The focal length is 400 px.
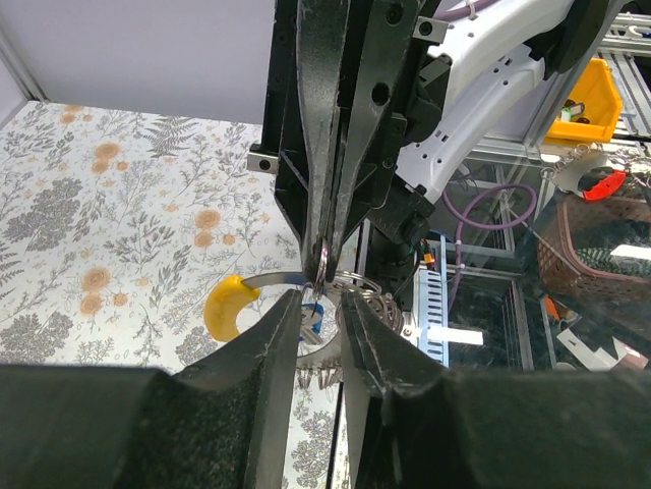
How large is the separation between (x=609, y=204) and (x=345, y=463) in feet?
2.011

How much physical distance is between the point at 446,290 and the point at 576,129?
1.462 ft

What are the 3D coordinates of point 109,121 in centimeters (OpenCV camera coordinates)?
(-43.0, -25.2, 77.1)

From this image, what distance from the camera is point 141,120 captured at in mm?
775

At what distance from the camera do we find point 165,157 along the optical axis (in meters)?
0.715

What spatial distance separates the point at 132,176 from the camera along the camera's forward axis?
2.248 feet

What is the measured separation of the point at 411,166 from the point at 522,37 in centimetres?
16.8

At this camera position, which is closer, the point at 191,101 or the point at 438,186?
the point at 438,186

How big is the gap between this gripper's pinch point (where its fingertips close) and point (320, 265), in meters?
0.013

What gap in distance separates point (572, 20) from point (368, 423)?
0.477m

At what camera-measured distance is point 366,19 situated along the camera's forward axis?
0.517 feet

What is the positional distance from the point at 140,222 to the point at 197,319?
206 millimetres

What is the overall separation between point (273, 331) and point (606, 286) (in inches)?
25.27

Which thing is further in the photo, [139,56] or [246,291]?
[139,56]

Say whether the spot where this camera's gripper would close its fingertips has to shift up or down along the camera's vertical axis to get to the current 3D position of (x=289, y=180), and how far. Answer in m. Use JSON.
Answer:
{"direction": "up", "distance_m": 0.053}

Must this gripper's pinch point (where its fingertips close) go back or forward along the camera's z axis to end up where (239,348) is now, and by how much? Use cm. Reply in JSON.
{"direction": "back", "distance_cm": 6.1}

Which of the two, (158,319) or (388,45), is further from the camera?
(158,319)

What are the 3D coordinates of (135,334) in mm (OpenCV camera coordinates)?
(-254, 112, 520)

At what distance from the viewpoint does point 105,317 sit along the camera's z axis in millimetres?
532

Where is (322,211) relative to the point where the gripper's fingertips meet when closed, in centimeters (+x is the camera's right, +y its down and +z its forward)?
(0.2, -3.3, 0.4)

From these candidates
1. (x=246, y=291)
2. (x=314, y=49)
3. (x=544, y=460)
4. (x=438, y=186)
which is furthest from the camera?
(x=438, y=186)

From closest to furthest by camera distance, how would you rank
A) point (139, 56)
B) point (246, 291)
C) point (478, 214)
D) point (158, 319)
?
point (246, 291)
point (158, 319)
point (478, 214)
point (139, 56)

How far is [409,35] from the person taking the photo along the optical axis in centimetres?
15.9

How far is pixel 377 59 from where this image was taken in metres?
0.159

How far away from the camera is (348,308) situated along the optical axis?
0.124 m

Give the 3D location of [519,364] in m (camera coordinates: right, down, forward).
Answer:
(0.247, 0.148, 0.507)

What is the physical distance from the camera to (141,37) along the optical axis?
71.1cm
